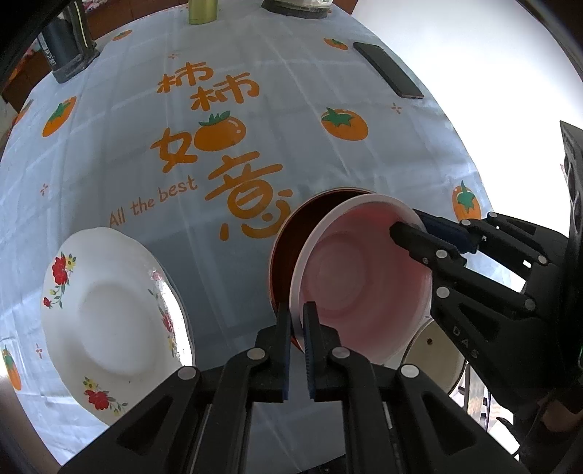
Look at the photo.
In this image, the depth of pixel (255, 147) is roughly 21 centimeters.
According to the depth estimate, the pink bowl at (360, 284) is 18 centimeters from the camera.
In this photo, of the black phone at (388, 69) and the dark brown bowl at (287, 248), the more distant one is the black phone.
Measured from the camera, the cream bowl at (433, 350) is 21 centimeters away.
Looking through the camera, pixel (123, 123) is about 18 centimeters away.
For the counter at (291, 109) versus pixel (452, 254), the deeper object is the counter at (291, 109).
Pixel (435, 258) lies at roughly 11 centimeters from the camera.
